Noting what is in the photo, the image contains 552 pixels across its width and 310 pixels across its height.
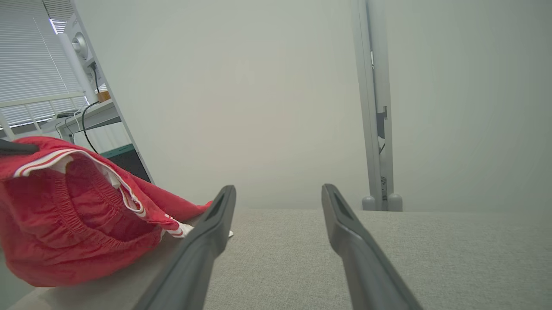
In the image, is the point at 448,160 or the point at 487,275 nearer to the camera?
the point at 487,275

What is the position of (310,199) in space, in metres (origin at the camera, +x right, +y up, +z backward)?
(0.119, -0.096, -0.725)

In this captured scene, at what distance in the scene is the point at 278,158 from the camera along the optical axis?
71.0 cm

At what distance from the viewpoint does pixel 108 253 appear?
291mm

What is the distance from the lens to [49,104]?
6.063 feet

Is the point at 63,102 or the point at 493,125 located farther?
the point at 63,102

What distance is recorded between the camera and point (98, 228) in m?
0.270

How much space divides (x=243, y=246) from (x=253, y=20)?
0.588m

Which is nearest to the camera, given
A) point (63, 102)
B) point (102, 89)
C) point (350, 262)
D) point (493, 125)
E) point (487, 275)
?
point (350, 262)

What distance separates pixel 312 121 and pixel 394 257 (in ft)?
1.454

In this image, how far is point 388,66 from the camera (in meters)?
0.512

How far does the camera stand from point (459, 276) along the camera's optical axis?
0.717 ft

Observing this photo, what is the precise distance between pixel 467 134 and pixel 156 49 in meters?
0.965

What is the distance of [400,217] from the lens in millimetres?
347

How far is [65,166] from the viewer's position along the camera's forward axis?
0.235 metres

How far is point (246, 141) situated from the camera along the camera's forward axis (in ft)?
2.404

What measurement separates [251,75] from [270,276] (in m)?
0.564

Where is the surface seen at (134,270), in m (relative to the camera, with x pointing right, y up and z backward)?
(-0.236, -0.166, -0.348)

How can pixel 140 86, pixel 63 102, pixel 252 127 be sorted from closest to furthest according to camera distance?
pixel 252 127, pixel 140 86, pixel 63 102

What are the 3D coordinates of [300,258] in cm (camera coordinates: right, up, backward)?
(3.5, -12.1, -29.5)

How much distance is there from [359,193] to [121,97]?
100.5cm

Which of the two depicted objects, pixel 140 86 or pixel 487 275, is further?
pixel 140 86

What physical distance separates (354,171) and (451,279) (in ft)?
1.419
